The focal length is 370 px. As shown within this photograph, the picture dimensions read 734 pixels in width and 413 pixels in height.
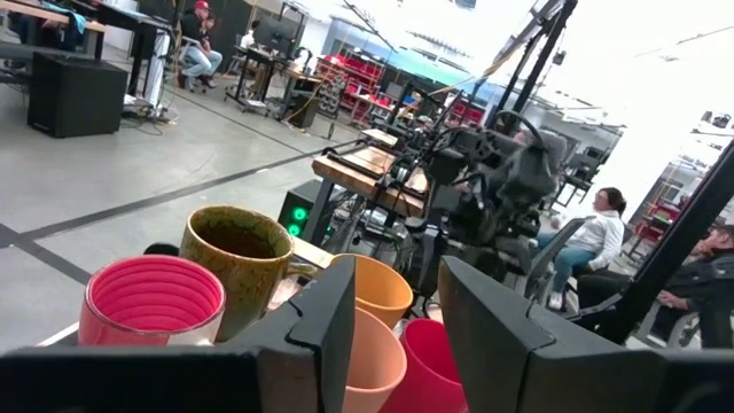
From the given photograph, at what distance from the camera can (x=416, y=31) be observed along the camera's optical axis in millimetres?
5125

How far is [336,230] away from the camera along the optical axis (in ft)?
8.922

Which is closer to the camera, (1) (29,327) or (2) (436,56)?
(1) (29,327)

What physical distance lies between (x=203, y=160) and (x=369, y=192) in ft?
7.908

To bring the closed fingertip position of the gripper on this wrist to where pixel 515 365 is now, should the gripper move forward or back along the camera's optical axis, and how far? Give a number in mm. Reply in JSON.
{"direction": "back", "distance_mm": 46}

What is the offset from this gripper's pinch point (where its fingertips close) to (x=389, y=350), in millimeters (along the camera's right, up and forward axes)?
(5, -85, 164)

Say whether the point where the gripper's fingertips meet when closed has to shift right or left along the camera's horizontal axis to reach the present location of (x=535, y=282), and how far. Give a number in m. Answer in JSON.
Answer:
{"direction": "right", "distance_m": 0.210}

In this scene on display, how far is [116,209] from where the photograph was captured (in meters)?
2.269

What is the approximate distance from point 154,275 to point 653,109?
17.898 feet

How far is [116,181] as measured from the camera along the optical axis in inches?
100.99

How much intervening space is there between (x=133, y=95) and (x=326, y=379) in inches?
182.55

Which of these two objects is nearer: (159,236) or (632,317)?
(632,317)

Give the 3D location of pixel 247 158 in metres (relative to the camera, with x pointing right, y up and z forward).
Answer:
(-1.311, 0.547, 3.979)

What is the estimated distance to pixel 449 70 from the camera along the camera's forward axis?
514.5 cm

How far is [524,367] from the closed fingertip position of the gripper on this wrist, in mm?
52

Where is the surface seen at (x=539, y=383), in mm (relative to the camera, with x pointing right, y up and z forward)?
(26, -27, 57)

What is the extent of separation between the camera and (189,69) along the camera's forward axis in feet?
17.122

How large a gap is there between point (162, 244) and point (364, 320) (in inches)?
19.08

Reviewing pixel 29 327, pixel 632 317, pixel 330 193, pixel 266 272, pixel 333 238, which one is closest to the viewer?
pixel 266 272

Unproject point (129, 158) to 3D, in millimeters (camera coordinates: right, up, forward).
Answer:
(-1924, 409, 2947)

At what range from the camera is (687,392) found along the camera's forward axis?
0.037 m

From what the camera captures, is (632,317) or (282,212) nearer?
(632,317)

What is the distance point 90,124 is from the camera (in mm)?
2963

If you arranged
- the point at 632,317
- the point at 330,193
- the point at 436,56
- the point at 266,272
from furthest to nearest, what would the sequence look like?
the point at 436,56 > the point at 330,193 > the point at 632,317 > the point at 266,272

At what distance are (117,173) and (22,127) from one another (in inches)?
32.66

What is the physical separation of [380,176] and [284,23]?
14.534 feet

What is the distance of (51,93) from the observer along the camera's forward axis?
2.634 meters
